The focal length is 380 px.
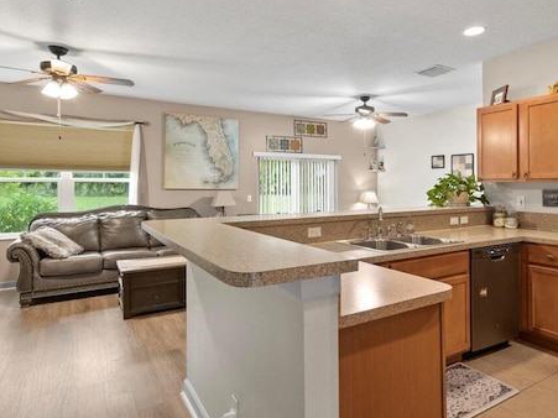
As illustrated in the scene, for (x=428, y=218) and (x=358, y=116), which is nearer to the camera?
(x=428, y=218)

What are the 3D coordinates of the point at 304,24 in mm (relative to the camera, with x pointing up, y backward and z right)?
(1557, -3132, 225)

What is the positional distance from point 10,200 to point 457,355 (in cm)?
584

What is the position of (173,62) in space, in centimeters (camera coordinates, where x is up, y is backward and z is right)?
(160, -421, -113)

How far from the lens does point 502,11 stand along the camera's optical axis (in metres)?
2.74

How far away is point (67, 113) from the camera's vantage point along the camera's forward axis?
18.6ft

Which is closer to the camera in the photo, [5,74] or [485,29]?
[485,29]

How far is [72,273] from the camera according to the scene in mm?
4887

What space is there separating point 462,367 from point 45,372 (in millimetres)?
3044

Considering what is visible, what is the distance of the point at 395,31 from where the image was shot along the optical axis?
3209mm

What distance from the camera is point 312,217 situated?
288 cm

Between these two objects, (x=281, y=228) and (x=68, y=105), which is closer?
(x=281, y=228)

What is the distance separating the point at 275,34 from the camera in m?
3.37

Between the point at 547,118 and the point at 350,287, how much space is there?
2.71 m

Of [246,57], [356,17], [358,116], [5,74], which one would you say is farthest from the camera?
[358,116]

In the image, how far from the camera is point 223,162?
668 cm

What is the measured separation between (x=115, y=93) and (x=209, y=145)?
1.58 meters

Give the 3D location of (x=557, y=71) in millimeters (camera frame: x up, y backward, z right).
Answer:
(1258, -3206, 2541)

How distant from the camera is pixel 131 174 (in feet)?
20.0

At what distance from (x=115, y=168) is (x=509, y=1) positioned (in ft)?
17.9

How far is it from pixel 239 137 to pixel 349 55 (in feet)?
10.8

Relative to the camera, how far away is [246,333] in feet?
5.31

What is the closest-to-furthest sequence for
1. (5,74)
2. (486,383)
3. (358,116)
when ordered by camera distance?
(486,383) < (5,74) < (358,116)
